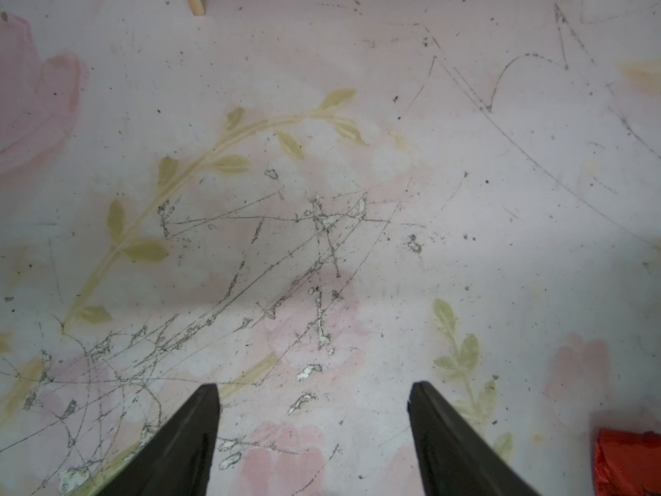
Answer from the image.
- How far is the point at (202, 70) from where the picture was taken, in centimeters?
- It's roughly 18.7 centimeters from the lens.
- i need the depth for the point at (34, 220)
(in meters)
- Approximately 0.170 meters.
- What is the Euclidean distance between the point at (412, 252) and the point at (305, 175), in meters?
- Around 0.092 meters, point to point.
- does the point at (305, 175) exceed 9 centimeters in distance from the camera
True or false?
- True
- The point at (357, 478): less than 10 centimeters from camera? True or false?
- False
